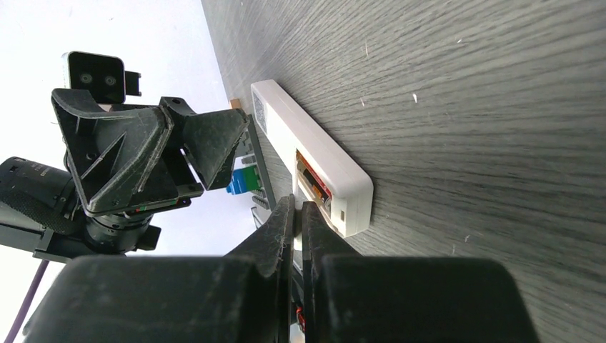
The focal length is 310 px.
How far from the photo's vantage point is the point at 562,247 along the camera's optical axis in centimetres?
7.2

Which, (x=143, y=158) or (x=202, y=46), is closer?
(x=143, y=158)

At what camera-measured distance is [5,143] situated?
0.523 metres

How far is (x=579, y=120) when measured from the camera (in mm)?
62

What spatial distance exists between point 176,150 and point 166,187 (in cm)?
4.2

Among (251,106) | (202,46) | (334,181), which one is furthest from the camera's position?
(202,46)

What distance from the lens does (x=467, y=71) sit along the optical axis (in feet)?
0.271

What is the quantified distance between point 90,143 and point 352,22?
18.8cm

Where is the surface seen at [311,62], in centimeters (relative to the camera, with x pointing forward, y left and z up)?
(17.7, -0.4, 6.3)

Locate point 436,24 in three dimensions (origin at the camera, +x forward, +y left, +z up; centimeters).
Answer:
(8.8, -3.8, 4.2)

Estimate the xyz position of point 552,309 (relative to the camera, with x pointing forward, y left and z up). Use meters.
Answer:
(0.078, -0.064, -0.035)

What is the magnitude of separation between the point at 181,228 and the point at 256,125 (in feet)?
1.213

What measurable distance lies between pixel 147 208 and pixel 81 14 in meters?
0.522

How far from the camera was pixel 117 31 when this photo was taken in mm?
558

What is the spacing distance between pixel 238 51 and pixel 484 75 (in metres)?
0.322

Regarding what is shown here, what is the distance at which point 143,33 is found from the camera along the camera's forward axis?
0.571 metres

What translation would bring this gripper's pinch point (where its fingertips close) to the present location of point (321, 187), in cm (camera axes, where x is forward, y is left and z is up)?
(1.4, -1.2, 0.9)

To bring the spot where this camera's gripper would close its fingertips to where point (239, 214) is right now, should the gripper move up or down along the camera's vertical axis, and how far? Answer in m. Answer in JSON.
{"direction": "down", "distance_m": 0.076}

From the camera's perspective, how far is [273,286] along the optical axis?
45mm

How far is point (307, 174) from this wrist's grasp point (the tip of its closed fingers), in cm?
3.2

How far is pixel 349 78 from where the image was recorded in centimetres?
14.2

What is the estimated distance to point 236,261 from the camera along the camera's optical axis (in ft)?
0.116

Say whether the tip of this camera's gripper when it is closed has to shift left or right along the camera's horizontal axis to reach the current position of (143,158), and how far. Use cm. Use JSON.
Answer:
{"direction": "left", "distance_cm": 8.8}

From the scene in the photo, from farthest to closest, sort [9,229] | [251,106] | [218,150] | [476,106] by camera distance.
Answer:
[251,106] → [9,229] → [218,150] → [476,106]

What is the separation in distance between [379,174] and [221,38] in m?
0.389

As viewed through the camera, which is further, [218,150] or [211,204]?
[211,204]
